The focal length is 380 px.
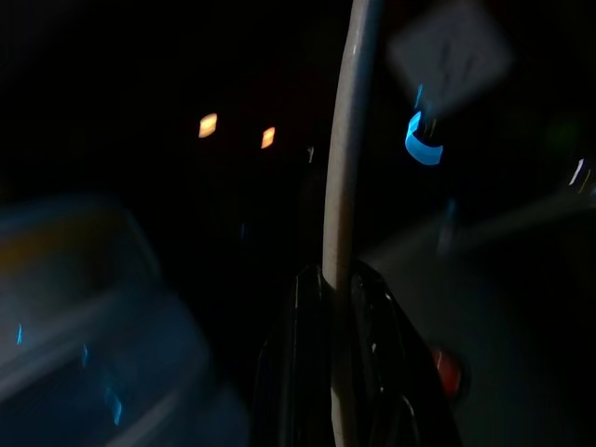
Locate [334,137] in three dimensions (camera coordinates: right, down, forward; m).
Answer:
(0.008, -0.021, 0.091)

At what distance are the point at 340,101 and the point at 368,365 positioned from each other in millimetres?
59

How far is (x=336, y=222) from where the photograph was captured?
92 millimetres

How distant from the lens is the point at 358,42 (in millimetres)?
86

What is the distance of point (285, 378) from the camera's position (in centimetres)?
6.8

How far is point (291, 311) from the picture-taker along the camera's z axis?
0.266 ft

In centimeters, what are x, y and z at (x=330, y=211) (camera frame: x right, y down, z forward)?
(0.7, -0.3, 9.4)

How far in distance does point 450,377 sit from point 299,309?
0.22 metres

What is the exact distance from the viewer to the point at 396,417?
0.204ft

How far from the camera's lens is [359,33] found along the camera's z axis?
0.09 meters

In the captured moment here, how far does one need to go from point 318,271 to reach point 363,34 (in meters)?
0.06

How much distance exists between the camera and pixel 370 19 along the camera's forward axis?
0.09 metres

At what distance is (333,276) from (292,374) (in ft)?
0.10

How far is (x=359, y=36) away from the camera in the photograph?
0.09 metres

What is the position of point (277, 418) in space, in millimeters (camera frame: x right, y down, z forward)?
(-4, 33, 63)

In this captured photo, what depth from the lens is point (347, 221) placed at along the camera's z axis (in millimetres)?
92

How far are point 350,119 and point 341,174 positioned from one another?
0.043 ft
